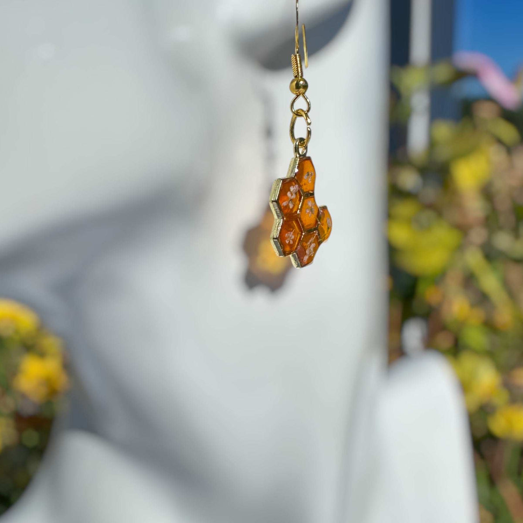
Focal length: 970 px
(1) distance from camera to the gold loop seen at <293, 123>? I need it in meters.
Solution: 0.174 m
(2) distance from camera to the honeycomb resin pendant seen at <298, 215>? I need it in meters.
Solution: 0.164 m
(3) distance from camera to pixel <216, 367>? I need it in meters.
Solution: 0.198 m
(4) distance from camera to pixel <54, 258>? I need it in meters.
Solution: 0.188 m
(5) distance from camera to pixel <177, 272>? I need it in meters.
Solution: 0.193 m
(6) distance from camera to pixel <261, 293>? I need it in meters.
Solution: 0.198 m
